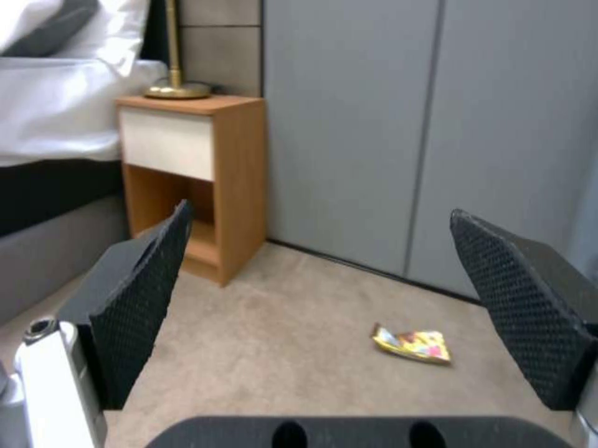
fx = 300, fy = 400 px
Input: Determine whether the point at <19, 218> is positioned farther from the camera than the point at <401, 272>. Answer in JSON.
Output: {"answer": false}
Input: I want to know how far the point at <346, 266> is from the camera. (Unit: millimeters) Answer in JSON.
Output: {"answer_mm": 1138}
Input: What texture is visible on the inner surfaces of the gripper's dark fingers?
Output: The inner surfaces display a fine, regular pattern of small raised or indented marks.
Input: Need depth of the yellow snack wrapper located at <413, 345> from the camera. (Unit: millimeters) Answer in JSON.
Output: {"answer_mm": 789}
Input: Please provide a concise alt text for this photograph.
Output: A robotic gripper faces a bedroom floor, with furniture and grey panels in the background.
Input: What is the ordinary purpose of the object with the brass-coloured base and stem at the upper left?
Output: It appears to be a lamp, which is normally used to provide light.
